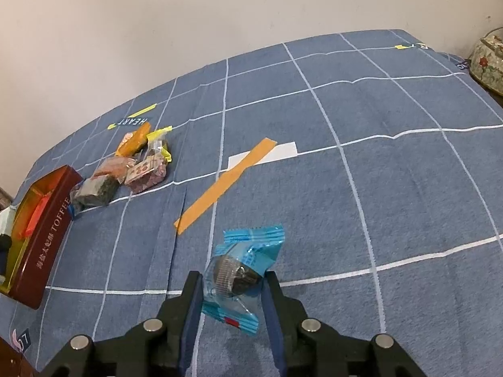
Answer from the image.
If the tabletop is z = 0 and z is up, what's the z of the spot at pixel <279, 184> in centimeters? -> around 0.0 cm
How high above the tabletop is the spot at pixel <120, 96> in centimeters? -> around 2.3 cm
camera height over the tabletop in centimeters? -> around 16.7 cm
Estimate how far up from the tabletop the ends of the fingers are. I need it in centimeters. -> around 4.9 cm
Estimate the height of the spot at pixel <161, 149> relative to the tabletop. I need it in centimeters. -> around 1.7 cm
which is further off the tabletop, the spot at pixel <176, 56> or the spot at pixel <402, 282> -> the spot at pixel <176, 56>
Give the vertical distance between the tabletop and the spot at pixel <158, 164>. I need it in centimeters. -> around 1.8 cm
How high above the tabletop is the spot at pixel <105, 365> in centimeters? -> around 10.8 cm
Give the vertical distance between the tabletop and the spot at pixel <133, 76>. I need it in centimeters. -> around 5.5 cm
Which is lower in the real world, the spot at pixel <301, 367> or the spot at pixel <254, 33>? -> the spot at pixel <254, 33>
